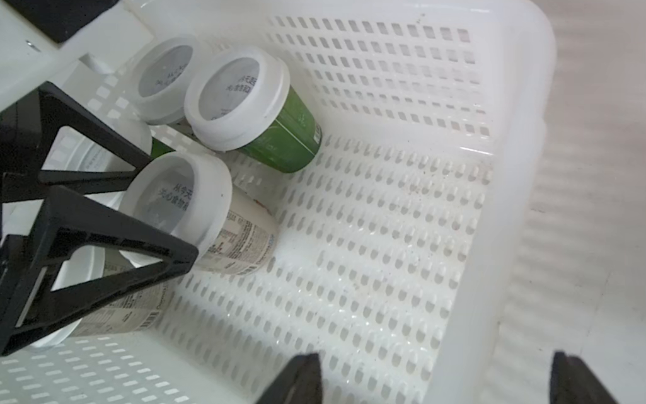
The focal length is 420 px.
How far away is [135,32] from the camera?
0.711ft

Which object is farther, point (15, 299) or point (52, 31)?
point (15, 299)

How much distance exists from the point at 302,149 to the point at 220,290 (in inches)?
4.44

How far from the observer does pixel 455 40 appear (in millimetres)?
212

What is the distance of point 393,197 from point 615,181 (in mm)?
142

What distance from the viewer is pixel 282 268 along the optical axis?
32.7cm

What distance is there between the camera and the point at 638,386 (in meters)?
0.186

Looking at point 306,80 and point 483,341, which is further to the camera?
point 306,80

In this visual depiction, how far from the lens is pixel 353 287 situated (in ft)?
0.944

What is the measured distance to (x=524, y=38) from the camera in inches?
6.61

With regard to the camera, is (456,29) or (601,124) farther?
(601,124)

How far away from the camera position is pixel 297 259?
32.0cm

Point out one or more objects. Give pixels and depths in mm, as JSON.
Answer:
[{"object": "upright yogurt cup", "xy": [185, 192], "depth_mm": 289}]

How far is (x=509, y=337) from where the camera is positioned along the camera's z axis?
225mm

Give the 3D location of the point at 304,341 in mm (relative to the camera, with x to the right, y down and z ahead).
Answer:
(-8, 81, 295)

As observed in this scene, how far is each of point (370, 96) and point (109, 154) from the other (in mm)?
180

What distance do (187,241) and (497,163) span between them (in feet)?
0.611

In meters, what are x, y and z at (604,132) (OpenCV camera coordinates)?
(0.172, -0.038, 0.227)
